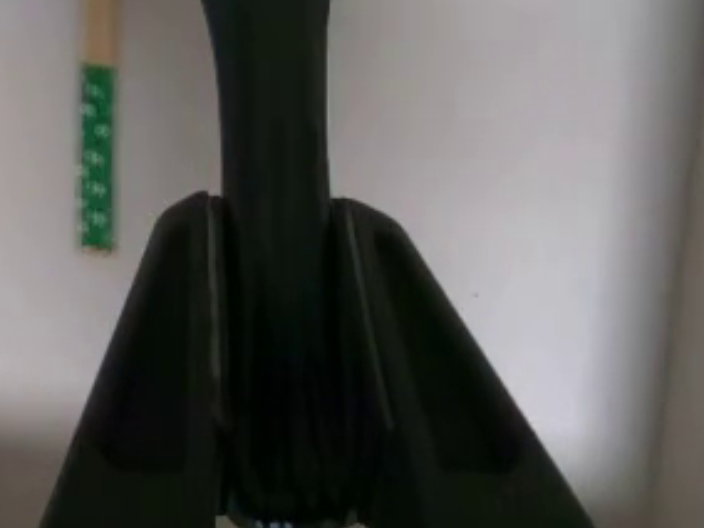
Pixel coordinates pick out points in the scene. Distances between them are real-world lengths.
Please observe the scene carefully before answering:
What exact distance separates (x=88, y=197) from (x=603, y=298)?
0.21m

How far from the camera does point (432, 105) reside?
331 mm

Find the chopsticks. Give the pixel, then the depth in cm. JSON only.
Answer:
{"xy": [95, 97], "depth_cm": 31.8}

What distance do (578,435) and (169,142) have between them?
0.664 ft

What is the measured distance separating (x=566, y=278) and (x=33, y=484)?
0.762ft

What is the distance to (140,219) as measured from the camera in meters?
0.32

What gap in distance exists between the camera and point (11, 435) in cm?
32.2

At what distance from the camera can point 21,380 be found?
32.1cm

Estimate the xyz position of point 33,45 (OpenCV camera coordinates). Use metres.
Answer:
(-0.131, -0.090, 0.316)

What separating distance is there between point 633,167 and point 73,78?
0.22 meters

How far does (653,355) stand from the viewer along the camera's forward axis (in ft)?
1.11

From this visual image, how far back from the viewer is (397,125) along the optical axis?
13.00 inches

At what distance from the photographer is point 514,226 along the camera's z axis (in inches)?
13.20

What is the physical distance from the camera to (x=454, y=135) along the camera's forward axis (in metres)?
0.33

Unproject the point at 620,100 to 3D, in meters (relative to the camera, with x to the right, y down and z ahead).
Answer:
(0.101, -0.063, 0.330)
